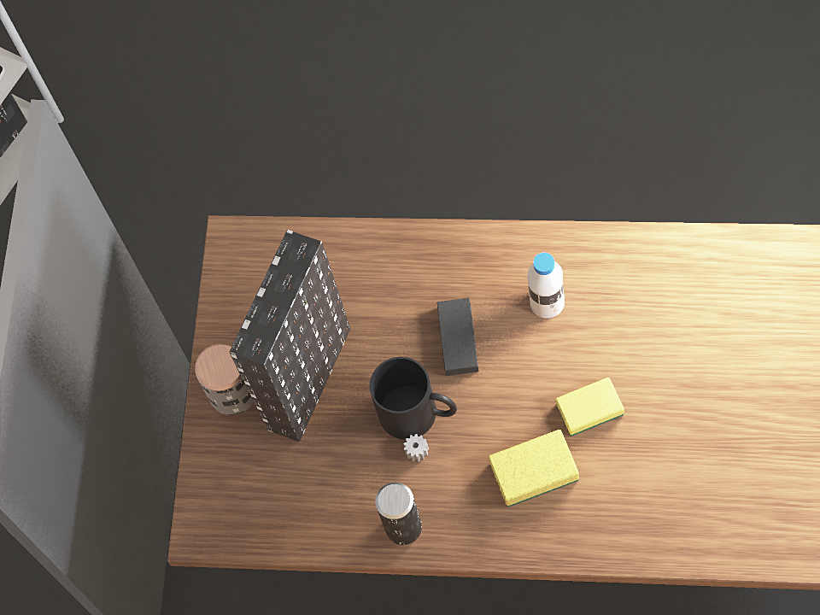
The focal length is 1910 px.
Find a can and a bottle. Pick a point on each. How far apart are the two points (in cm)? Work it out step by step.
Can: at (398, 513), depth ≈ 262.5 cm
Bottle: at (546, 286), depth ≈ 276.6 cm
Offset in the image plane ≈ 37.9 cm
Depth offset = 276.6 - 262.5 = 14.1 cm
Straight-line distance = sqrt(offset in the image plane^2 + depth offset^2) = sqrt(37.9^2 + 14.1^2) = 40.4 cm
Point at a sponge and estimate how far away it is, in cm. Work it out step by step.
Pixel: (589, 407)
Edge pixels: (562, 417), (617, 395)
Size in the image = sqrt((617 - 562)^2 + (417 - 395)^2) = 59 px
Physical size ≈ 8.7 cm
Depth = focal length * physical size / size in the image = 1910 * 8.7 / 59 = 281.6 cm
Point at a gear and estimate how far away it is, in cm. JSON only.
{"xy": [418, 444], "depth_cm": 278.7}
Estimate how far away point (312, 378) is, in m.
2.779
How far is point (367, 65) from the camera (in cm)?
384.6
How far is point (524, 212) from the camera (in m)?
3.681
